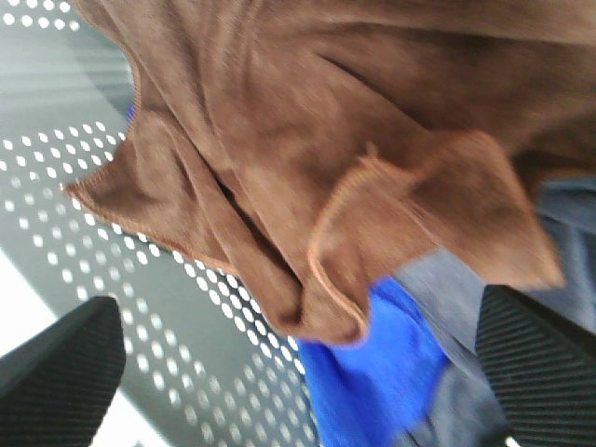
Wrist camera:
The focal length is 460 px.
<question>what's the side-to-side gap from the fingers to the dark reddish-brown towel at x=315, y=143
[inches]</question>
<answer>0.4 to the right</answer>
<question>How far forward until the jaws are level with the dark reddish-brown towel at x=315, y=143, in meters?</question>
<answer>0.114</answer>
